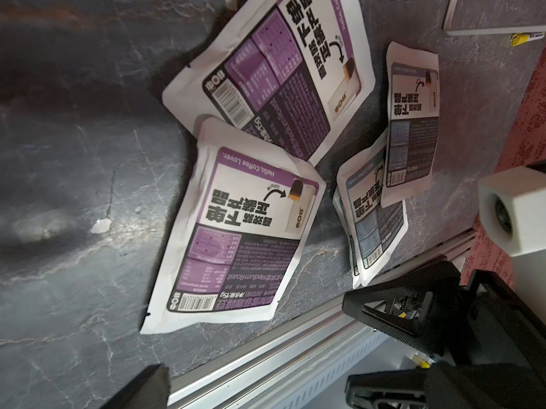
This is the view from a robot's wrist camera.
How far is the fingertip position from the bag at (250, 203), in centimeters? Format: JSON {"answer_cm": 9.0}
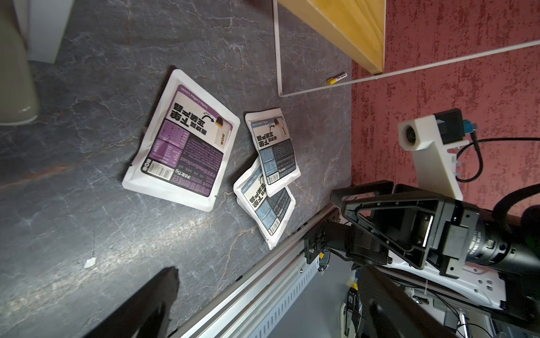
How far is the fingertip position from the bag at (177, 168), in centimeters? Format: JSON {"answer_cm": 14.8}
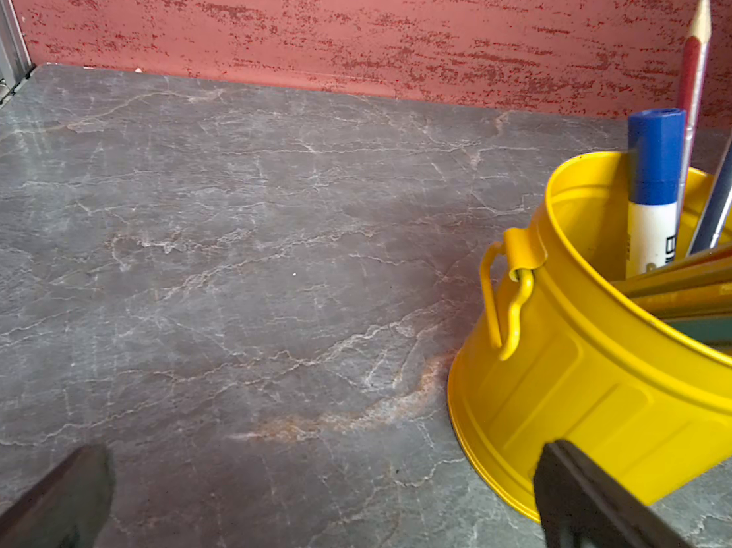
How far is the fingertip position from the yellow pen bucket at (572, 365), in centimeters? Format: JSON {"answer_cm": 8.8}
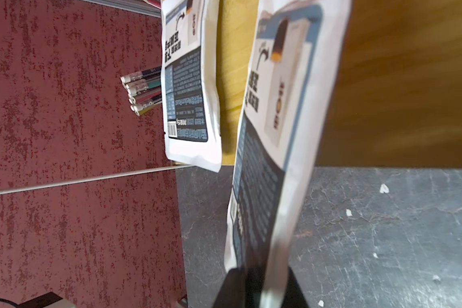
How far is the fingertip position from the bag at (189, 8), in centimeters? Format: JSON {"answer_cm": 16.4}
